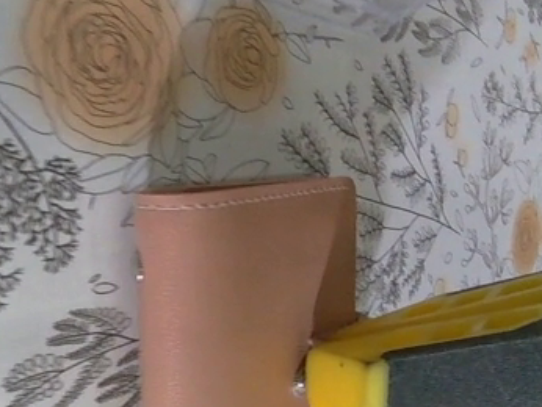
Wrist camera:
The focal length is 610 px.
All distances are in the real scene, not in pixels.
the spot at pixel (502, 97) ↔ the spot at pixel (96, 7) distance: 8.4 inches
the spot at pixel (126, 58) ↔ the spot at pixel (10, 360) distance: 2.7 inches
the spot at pixel (39, 85) ↔ the spot at pixel (517, 348) distance: 4.0 inches
